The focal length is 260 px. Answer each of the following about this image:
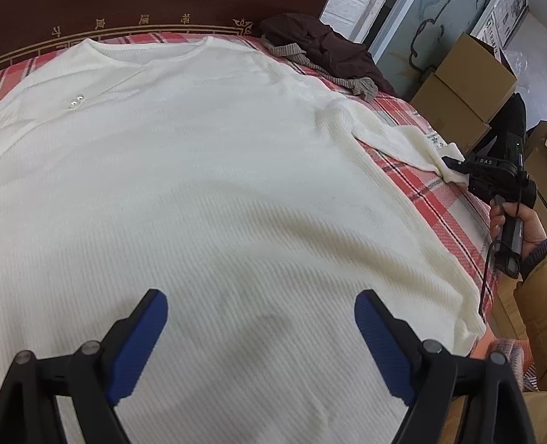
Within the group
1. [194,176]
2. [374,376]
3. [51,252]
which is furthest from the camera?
[194,176]

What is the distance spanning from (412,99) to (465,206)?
929 millimetres

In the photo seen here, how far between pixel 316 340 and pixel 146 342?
102 millimetres

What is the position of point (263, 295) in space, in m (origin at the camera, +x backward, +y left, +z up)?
(-0.155, 0.006, -0.044)

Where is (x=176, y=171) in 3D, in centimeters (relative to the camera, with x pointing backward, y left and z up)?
(-18.5, 7.2, 3.8)

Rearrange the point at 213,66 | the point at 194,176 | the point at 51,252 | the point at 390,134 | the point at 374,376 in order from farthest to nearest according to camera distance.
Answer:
the point at 390,134, the point at 213,66, the point at 194,176, the point at 374,376, the point at 51,252

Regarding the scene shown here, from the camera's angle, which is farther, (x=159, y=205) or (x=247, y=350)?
(x=159, y=205)

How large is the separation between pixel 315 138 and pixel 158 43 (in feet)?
0.898

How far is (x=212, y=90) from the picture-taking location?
260 mm

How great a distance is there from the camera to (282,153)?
0.240 m

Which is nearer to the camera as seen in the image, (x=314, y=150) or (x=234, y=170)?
(x=234, y=170)

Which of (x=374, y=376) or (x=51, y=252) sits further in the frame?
(x=374, y=376)

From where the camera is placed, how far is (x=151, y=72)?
9.71 inches

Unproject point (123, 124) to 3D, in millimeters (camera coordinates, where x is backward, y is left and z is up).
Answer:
(-186, 125, 83)

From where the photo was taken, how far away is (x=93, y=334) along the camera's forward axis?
0.346 ft

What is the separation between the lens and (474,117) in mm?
836

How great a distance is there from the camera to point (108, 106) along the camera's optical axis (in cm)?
19.4

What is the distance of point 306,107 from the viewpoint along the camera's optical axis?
0.307m

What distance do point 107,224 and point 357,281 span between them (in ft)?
0.573

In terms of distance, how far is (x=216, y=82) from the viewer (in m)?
0.272

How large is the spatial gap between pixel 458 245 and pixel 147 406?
349 millimetres

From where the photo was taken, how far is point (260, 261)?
0.547 feet

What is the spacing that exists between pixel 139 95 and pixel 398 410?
351 mm
